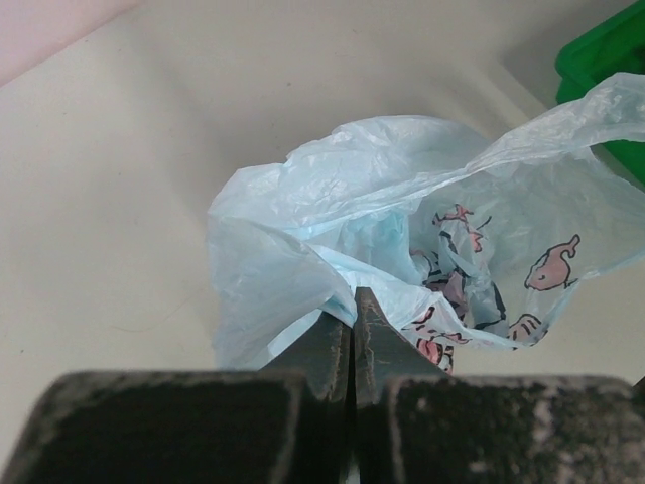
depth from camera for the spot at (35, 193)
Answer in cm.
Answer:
~52.0 cm.
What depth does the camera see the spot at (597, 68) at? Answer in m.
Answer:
~0.433 m.
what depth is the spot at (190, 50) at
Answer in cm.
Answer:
~55.4 cm.
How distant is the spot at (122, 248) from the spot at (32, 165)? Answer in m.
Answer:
~0.171 m.
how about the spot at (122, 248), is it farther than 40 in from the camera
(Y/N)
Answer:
N.
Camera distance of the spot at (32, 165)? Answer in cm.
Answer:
~53.4 cm.
